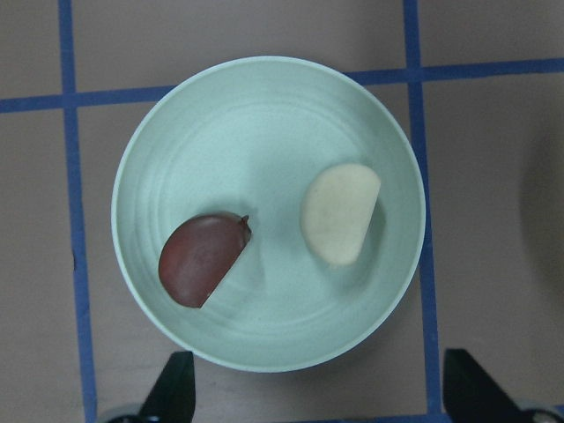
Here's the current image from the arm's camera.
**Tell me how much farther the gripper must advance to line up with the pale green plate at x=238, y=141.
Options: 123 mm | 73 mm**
123 mm

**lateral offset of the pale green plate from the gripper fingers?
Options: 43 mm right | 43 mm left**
43 mm left

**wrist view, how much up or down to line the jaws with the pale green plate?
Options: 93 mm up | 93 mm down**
93 mm up

